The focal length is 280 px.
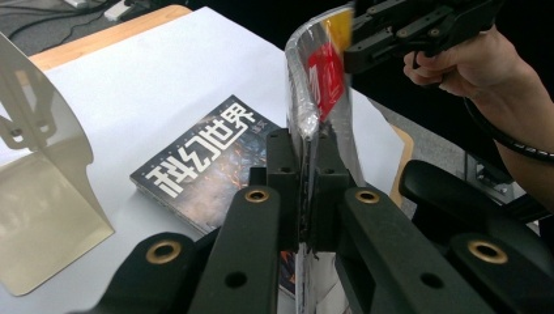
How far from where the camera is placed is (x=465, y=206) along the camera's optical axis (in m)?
0.451

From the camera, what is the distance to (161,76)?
1.463 feet

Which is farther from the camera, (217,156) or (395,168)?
(395,168)

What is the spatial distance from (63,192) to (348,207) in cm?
33.2

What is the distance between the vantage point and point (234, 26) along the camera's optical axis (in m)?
0.595

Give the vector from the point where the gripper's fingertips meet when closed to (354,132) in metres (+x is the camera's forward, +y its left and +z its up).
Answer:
(0.383, -0.126, 0.044)

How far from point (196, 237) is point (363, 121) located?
36.3cm

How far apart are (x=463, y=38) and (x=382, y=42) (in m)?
0.066

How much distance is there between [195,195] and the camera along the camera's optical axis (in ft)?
0.998

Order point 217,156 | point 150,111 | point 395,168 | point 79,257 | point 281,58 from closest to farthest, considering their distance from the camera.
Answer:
point 79,257, point 217,156, point 150,111, point 395,168, point 281,58

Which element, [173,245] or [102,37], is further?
[102,37]

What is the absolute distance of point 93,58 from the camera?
16.92 inches

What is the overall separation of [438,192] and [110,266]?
459 millimetres

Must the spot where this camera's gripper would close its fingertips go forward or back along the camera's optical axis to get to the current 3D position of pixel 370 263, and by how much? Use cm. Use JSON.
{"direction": "back", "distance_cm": 5.2}

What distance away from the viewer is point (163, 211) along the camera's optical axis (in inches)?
12.45

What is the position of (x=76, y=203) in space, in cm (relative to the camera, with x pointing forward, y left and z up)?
(29.4, 20.9, -4.9)

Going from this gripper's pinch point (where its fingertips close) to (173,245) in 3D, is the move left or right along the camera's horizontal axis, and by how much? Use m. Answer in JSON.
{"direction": "left", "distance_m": 0.032}

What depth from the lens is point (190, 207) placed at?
0.294 meters

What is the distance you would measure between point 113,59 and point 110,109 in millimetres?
110

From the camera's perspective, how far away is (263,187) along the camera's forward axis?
81 millimetres

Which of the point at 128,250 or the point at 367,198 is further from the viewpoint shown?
the point at 128,250

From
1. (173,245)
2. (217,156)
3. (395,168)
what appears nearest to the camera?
(173,245)

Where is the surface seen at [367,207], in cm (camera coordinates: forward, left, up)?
(7.1, -2.3, -1.3)

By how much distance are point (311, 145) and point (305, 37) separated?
0.238ft

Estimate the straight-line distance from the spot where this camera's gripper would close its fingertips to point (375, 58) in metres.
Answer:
0.157

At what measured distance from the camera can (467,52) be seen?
24.2cm

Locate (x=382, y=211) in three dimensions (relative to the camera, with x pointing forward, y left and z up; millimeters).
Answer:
(69, -26, -13)
